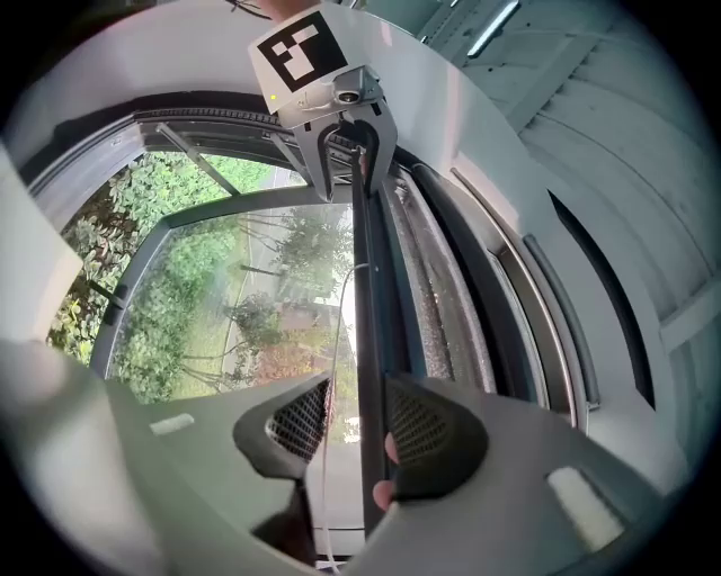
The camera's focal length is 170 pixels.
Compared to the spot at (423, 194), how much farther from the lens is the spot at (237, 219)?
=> About 3.6 inches.
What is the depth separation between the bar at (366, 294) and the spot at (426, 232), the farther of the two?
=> About 5.4 inches.
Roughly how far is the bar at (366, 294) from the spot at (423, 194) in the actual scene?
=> About 12.5 inches.
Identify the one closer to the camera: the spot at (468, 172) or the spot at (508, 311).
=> The spot at (508, 311).
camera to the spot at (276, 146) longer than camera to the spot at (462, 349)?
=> Yes.
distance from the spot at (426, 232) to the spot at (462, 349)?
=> About 7.2 inches.
